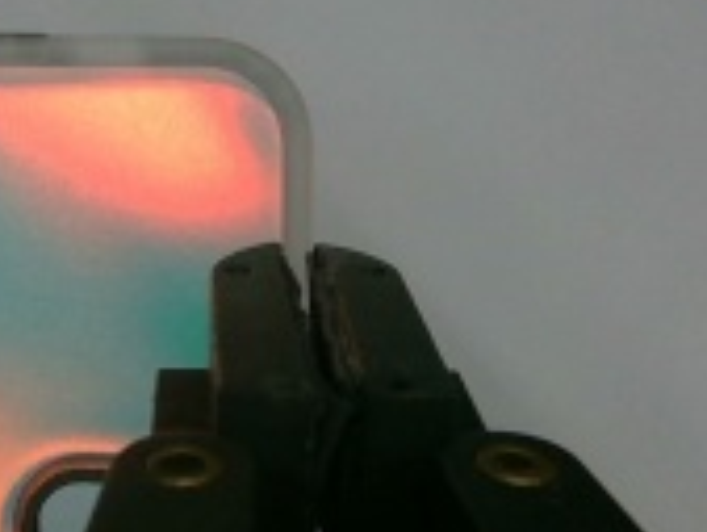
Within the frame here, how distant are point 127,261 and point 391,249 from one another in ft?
0.455

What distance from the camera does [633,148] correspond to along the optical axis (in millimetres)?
255

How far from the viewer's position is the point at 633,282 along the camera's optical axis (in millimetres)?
240

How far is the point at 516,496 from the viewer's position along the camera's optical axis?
0.067m

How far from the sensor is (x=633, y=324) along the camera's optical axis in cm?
23.6

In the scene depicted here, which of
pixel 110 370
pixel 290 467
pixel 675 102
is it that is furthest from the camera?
pixel 675 102

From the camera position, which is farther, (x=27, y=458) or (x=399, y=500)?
(x=27, y=458)

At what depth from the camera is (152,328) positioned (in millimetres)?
93

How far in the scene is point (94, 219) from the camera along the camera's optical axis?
0.294ft

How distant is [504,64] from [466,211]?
4.6cm

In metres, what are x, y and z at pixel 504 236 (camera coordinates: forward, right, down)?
(0.235, 0.036, -0.007)

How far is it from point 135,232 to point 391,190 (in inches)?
5.70

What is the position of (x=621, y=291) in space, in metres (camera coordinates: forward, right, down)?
(0.239, 0.065, 0.006)

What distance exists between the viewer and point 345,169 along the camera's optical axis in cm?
23.0

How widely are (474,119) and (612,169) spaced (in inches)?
1.52

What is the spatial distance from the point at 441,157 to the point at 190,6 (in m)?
0.076

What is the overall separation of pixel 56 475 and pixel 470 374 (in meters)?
0.139

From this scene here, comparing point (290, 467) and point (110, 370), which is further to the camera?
point (110, 370)

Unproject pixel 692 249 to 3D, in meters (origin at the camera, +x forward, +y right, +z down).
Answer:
(0.248, 0.085, -0.004)

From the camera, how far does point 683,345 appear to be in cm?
23.8

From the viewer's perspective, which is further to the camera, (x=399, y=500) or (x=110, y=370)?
(x=110, y=370)

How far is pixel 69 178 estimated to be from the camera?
89 mm

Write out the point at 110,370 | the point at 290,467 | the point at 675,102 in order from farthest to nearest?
1. the point at 675,102
2. the point at 110,370
3. the point at 290,467
